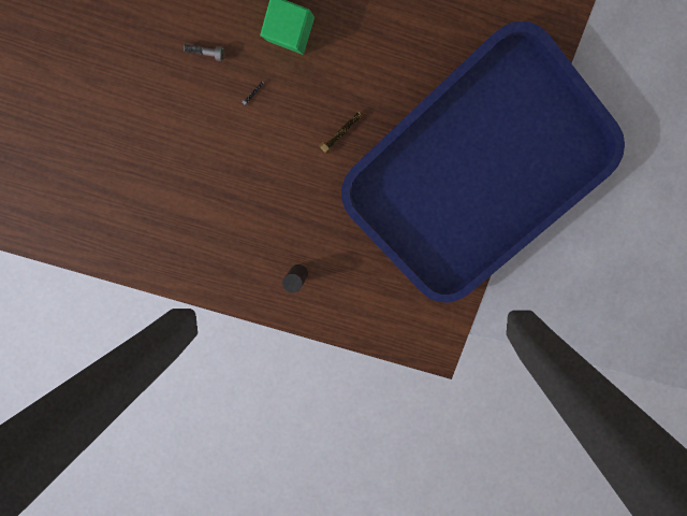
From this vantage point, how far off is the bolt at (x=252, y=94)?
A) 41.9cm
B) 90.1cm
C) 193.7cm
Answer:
A
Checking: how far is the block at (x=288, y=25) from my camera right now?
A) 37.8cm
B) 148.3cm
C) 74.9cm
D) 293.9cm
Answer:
A
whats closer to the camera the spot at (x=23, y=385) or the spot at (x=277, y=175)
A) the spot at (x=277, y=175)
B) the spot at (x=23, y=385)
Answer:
A
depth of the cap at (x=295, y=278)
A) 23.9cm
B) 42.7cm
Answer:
B
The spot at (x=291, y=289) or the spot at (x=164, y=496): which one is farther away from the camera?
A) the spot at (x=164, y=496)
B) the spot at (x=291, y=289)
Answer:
A
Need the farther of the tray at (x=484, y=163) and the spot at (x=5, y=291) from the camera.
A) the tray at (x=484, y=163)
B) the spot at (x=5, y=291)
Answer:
B
